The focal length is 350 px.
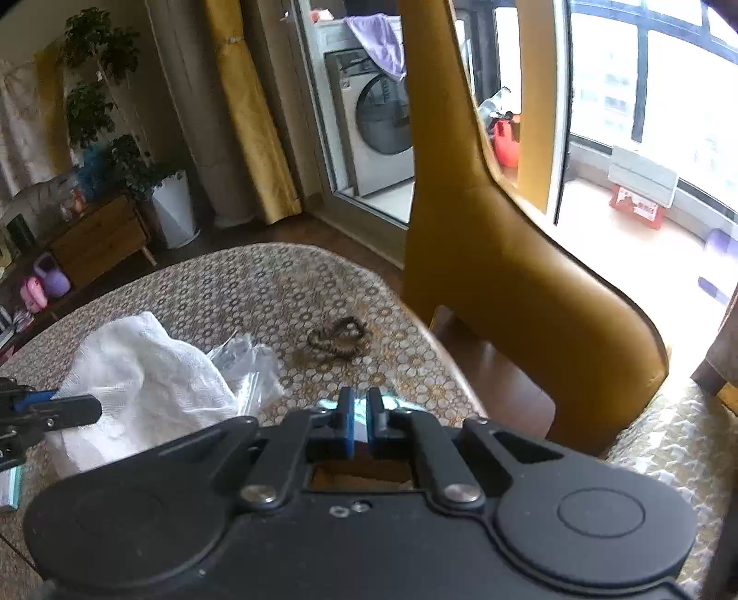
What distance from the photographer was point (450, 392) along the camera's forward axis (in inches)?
13.14

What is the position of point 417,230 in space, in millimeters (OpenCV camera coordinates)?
(117, -182, 721)

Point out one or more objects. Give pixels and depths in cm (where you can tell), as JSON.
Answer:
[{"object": "yellow chair", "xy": [498, 277], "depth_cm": 55.9}, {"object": "small dark braided hair tie", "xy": [336, 341]}]

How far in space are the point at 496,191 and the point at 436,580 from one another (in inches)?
24.79

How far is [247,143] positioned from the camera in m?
1.320

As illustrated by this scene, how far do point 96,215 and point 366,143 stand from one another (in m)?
1.396

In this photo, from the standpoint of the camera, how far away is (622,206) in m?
1.412

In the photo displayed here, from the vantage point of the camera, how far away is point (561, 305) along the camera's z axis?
0.472 m

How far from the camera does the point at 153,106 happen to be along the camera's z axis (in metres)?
1.242

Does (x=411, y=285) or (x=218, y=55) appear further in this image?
(x=218, y=55)

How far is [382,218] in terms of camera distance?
130.0 centimetres

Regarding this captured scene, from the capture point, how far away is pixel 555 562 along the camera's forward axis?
0.039 meters

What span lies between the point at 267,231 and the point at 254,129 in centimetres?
50.4

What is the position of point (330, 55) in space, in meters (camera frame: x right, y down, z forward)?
(-0.146, -1.157, 1.210)

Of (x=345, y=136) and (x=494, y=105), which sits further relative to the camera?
(x=494, y=105)

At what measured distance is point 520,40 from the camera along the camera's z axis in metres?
0.474

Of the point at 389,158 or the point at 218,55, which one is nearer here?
the point at 218,55

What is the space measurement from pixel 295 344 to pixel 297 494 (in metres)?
0.360
